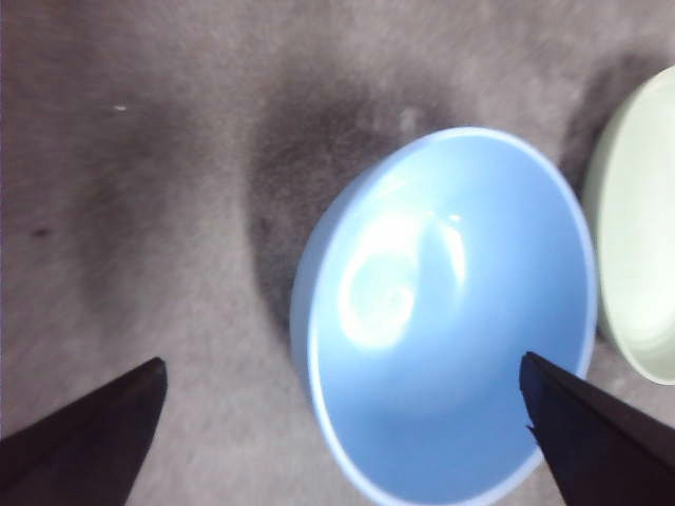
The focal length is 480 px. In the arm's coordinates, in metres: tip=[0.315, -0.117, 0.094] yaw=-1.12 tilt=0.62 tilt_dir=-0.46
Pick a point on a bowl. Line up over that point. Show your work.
Bowl: at (443, 316)
Where the gripper would land: (315, 354)
Gap right in the picture ≈ 0.090 m
Gap up in the picture ≈ 0.000 m
Picture right, in the arm's axes = (cos(yaw), sin(yaw)) = (cos(-1.12), sin(-1.12)) = (0.436, -0.900)
Picture up, in the arm's axes = (-sin(yaw), cos(yaw)) = (0.900, 0.436)
Move = gap right × picture right + gap up × picture up = 0.090 × (0.436, -0.900) + 0.000 × (0.900, 0.436) = (0.039, -0.081) m
Goal = tip + move = (0.315, -0.117) + (0.039, -0.081) = (0.354, -0.198) m
Distance to move = √(0.039² + (-0.081)²) = 0.090 m
Already lined up (within 0.02 m)? 0.090 ≥ 0.02, so no
